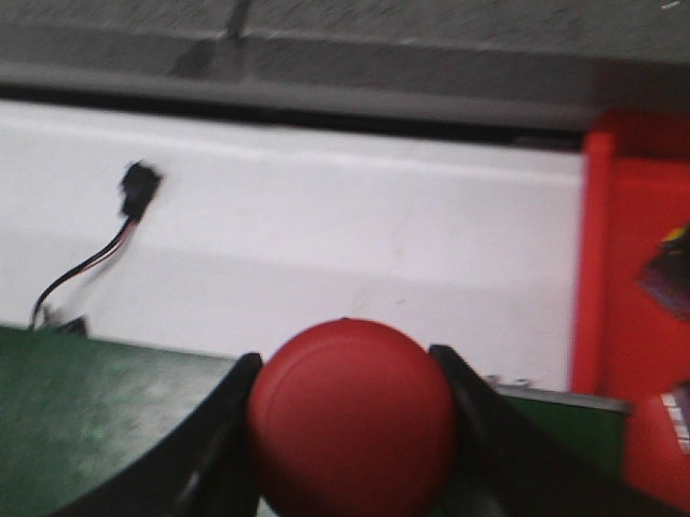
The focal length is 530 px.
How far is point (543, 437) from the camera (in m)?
0.077
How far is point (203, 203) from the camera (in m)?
0.372
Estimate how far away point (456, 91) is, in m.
0.308
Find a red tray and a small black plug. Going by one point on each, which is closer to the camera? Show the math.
Red tray: pixel (631, 355), depth ≈ 29.4 cm
Small black plug: pixel (140, 183), depth ≈ 37.0 cm
Comparison: 29.4 < 37.0
Answer: red tray
